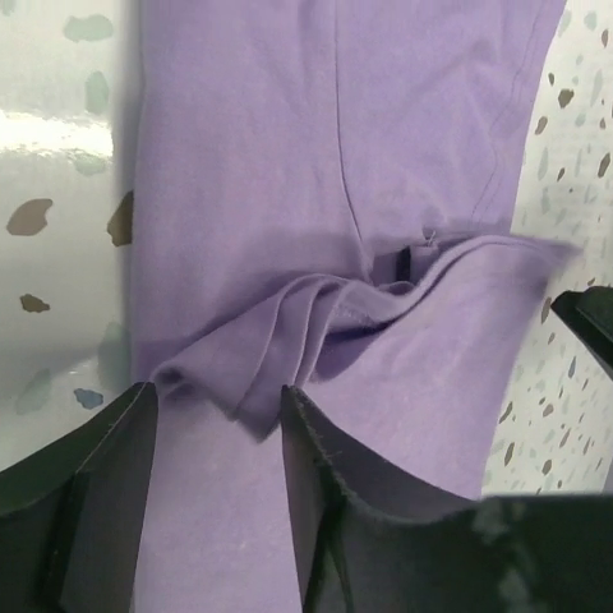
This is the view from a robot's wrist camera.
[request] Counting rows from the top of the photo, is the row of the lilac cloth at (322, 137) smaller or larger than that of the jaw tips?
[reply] Smaller.
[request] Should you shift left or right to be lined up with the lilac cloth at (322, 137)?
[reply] Right.
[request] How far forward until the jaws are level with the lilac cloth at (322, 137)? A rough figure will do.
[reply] 95 mm.
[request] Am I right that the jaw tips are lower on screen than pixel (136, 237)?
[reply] Yes.
